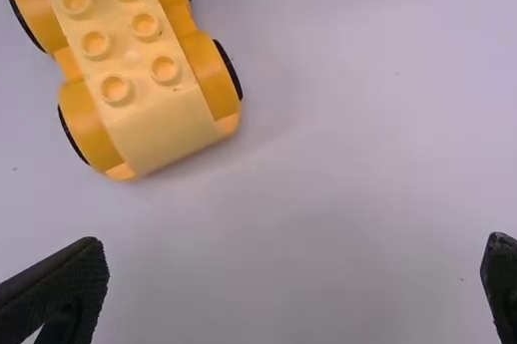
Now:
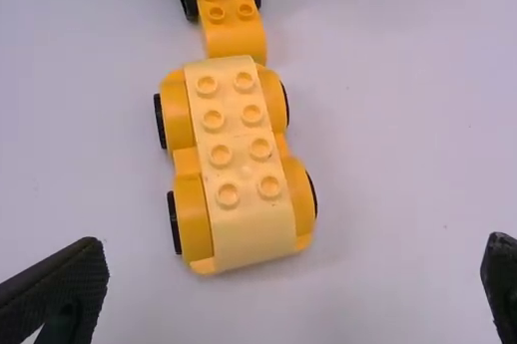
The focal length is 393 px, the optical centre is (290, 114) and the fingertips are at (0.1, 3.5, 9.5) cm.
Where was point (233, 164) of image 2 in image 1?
[113, 51]
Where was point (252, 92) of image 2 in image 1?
out of view
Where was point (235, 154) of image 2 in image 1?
[114, 39]
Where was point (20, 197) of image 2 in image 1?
out of view
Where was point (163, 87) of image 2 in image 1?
out of view
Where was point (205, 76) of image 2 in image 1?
out of view
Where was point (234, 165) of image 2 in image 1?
[115, 52]
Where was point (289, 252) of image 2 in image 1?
[216, 139]
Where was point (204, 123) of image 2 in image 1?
[65, 9]
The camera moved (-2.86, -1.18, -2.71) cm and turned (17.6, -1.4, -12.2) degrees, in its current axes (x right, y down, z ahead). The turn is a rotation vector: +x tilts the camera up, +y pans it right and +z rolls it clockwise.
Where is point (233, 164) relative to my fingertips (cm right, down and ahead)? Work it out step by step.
Same point in image 1: (113, 51)
Lens distortion: small
Corrected for the turn = (113, 51) rotated by (-17.6, 1.4, 12.2) degrees = (131, 138)
Shift in x = 131 - 233 = -102 px
Pixels from centre = 131 - 290 = -159 px
Depth = (focal length * move right - pixels from centre * move ahead) / shift = (393 * (-2.86) - (-159) * (-2.71)) / (-102) = (-1123.98 - 430.89) / (-102) = -1554.87 / (-102) = 15.2 cm
Right of the camera = (x - centre x) * depth / focal length = (233 - 290) * 15.2 / 393 = -2.2 cm
Down from the camera = (y - centre y) * depth / focal length = (164 - 114) * 15.2 / 393 = 1.9 cm
From the fingertips = (right, down, depth) - fingertips = (-2.2, 1.9, 15.2) - (0.1, 3.5, 9.5) = (-2.3, -1.6, 5.7) cm
Between the fingers? no
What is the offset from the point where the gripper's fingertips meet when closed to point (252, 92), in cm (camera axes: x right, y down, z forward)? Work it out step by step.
Same point in image 1: out of view, so can't triangulate
Depth by eye: about 17.0 cm
Right of the camera = (x - centre x) * depth / focal length = (252 - 290) * 17.0 / 393 = -1.6 cm
Down from the camera = (y - centre y) * depth / focal length = (92 - 114) * 17.0 / 393 = -1.0 cm
From the fingertips = (right, down, depth) - fingertips = (-1.6, -1.0, 17.0) - (0.1, 3.5, 9.5) = (-1.7, -4.5, 7.5) cm
Between the fingers? no
